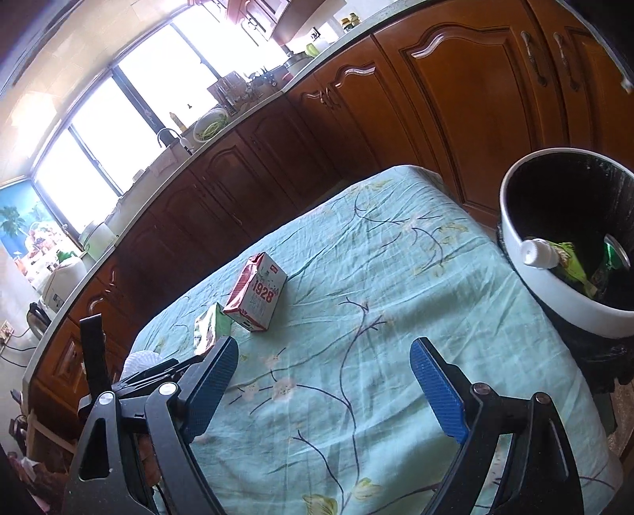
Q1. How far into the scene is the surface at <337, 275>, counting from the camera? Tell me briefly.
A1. It's about 25.9 centimeters away.

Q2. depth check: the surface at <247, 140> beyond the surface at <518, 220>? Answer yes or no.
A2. yes

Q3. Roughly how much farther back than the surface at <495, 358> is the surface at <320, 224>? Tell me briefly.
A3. Just about 23.8 centimeters.

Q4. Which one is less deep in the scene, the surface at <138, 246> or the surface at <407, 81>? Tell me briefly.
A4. Pretty sure it's the surface at <407, 81>.

